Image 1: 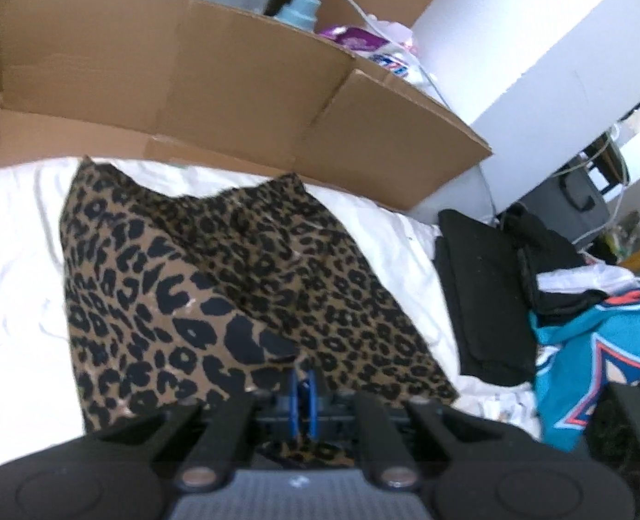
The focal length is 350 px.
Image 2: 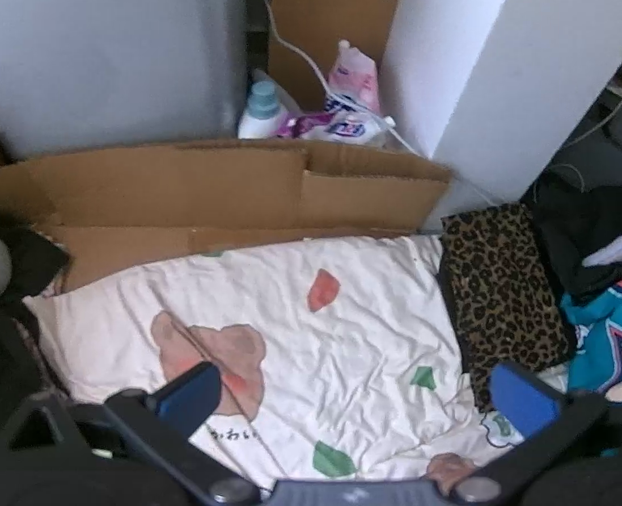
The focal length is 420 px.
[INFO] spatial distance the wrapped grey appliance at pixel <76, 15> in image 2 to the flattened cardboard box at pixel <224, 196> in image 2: 36cm.
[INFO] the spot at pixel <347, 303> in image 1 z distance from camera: 42cm.
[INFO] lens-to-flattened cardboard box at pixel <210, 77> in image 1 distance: 38cm.
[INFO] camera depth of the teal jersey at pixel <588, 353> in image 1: 45cm.
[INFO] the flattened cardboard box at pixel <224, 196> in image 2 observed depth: 65cm.
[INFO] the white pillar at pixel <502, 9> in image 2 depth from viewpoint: 39cm.
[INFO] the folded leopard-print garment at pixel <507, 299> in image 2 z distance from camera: 63cm.
